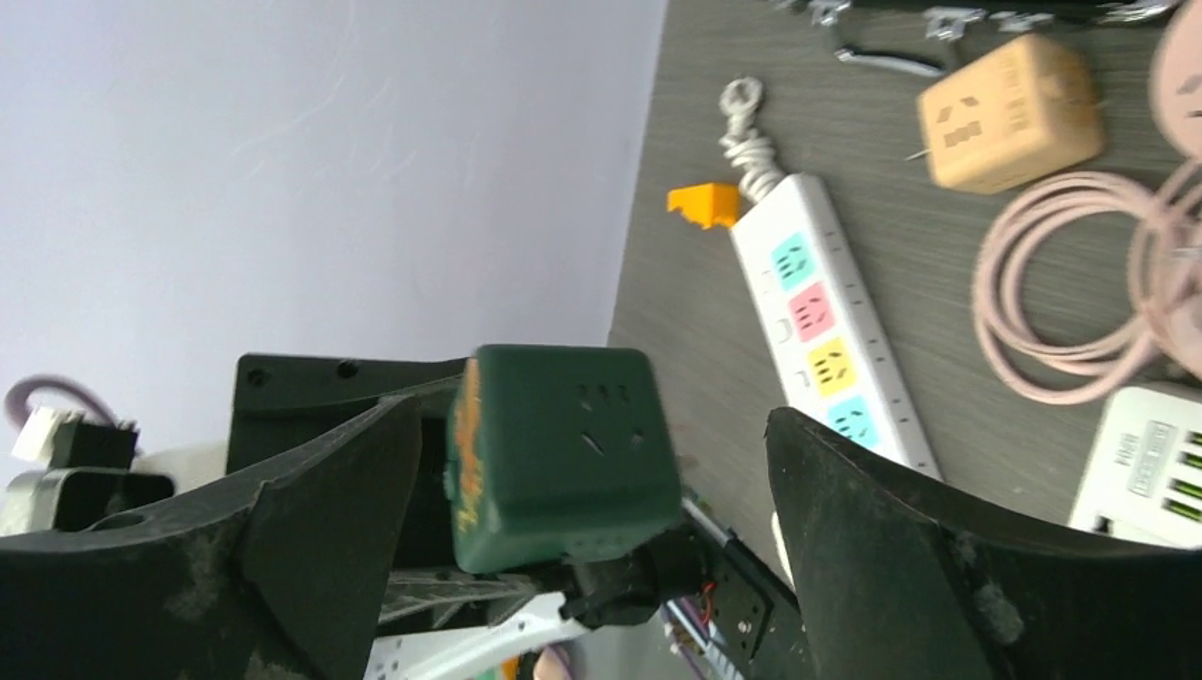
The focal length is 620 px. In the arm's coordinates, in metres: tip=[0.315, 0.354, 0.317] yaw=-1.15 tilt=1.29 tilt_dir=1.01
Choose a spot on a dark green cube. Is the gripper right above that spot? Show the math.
Dark green cube: at (562, 461)
Where the gripper would land: (1123, 394)
Offset right in the image: about -0.016 m
Offset up in the image: about -0.015 m
Image right, in the arm's axes = (cos(yaw), sin(yaw)) = (cos(-1.15), sin(-1.15)) = (0.408, -0.913)
Image up, in the arm's axes = (-sin(yaw), cos(yaw)) = (0.913, 0.408)
Move = offset right * image right + offset up * image up = -0.016 * (0.408, -0.913) + (-0.015) * (0.913, 0.408) = (-0.020, 0.008) m
Goal = tip + move = (0.315, 0.354) + (-0.020, 0.008) = (0.295, 0.362) m
Distance to move = sqrt((-0.020)^2 + 0.008^2) = 0.022 m
Lined up (within 0.02 m)? 0.022 >= 0.02, so no
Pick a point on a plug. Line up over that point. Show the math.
Plug: at (1008, 114)
Where the gripper would land: (1123, 394)
Offset right in the image: about -0.028 m
Offset up in the image: about 0.133 m
Image right, in the arm's axes = (cos(yaw), sin(yaw)) = (cos(-1.15), sin(-1.15)) = (0.408, -0.913)
Image up, in the arm's axes = (-sin(yaw), cos(yaw)) = (0.913, 0.408)
Move = offset right * image right + offset up * image up = -0.028 * (0.408, -0.913) + 0.133 * (0.913, 0.408) = (0.110, 0.080) m
Goal = tip + move = (0.315, 0.354) + (0.110, 0.080) = (0.425, 0.434) m
Distance to move = sqrt(0.110^2 + 0.080^2) = 0.136 m
Lined up to begin with (within 0.02 m)? 0.136 >= 0.02, so no
